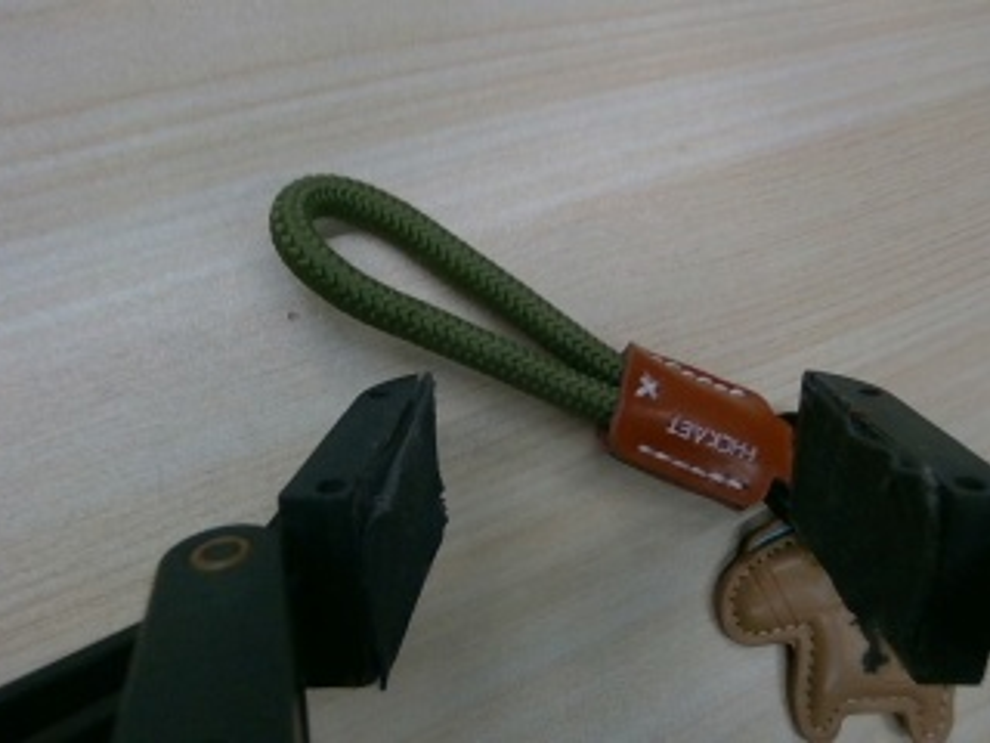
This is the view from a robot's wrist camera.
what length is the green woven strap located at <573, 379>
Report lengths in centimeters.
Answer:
6.7 cm
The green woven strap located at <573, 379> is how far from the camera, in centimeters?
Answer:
12.2 cm
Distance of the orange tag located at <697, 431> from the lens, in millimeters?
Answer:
122 mm
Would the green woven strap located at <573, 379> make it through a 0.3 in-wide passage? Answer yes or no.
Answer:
no
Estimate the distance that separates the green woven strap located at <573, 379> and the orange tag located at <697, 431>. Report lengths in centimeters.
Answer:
2.4 cm
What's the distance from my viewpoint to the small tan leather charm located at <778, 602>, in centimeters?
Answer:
12.8 cm
